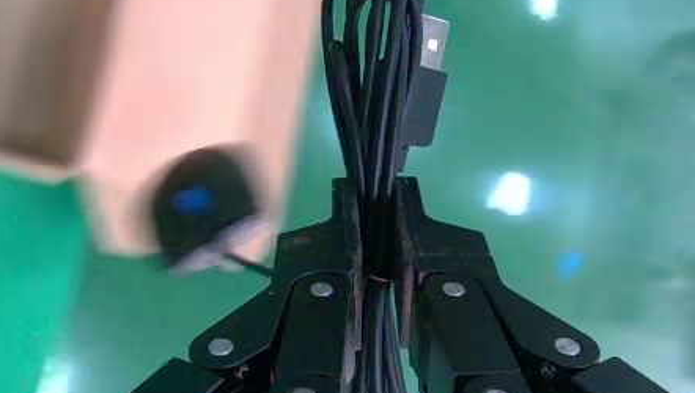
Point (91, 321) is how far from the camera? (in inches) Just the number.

18.5

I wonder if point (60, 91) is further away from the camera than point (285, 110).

nope

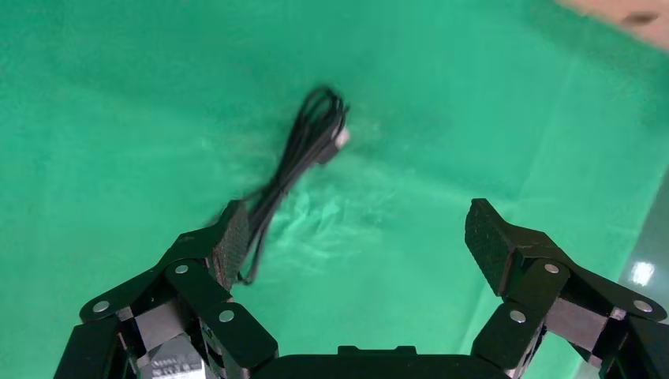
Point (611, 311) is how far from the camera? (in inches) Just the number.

3.5

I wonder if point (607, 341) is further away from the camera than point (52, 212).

nope

